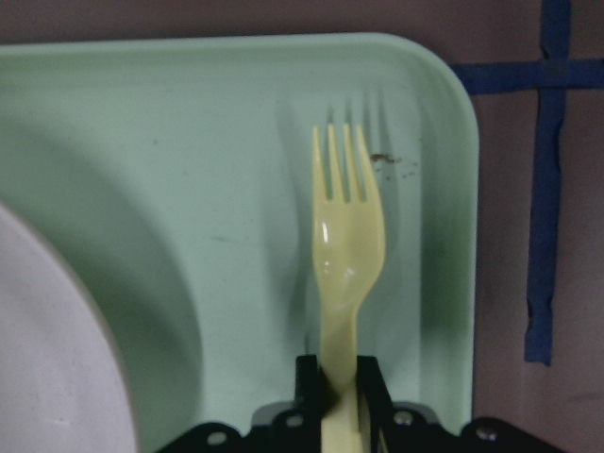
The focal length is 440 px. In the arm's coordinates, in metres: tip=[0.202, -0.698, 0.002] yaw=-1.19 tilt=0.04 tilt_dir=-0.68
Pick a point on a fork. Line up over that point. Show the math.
Fork: at (349, 236)
Spot straight below the gripper: (336, 385)
Gap right in the picture ≈ 0.003 m
Gap up in the picture ≈ 0.057 m
Picture right, in the arm's axes = (cos(yaw), sin(yaw)) = (cos(-1.19), sin(-1.19)) = (0.372, -0.928)
Picture up, in the arm's axes = (-sin(yaw), cos(yaw)) = (0.928, 0.372)
Move = gap right × picture right + gap up × picture up = 0.003 × (0.372, -0.928) + 0.057 × (0.928, 0.372) = (0.054, 0.018) m
Goal = tip + move = (0.202, -0.698) + (0.054, 0.018) = (0.256, -0.680) m
Length of the move = √(0.054² + 0.018²) = 0.057 m
Lined up before moving (within 0.02 m)? 0.057 ≥ 0.02, so no
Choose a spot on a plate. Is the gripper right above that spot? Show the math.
Plate: at (63, 392)
Spot straight below the gripper: (336, 385)
Gap right in the picture ≈ -0.097 m
Gap up in the picture ≈ 0.003 m
Picture right, in the arm's axes = (cos(yaw), sin(yaw)) = (cos(-1.19), sin(-1.19)) = (0.372, -0.928)
Picture up, in the arm's axes = (-sin(yaw), cos(yaw)) = (0.928, 0.372)
Move = gap right × picture right + gap up × picture up = -0.097 × (0.372, -0.928) + 0.003 × (0.928, 0.372) = (-0.033, 0.091) m
Goal = tip + move = (0.202, -0.698) + (-0.033, 0.091) = (0.169, -0.607) m
Length of the move = √((-0.033)² + 0.091²) = 0.097 m
Lined up (within 0.02 m)? 0.097 ≥ 0.02, so no
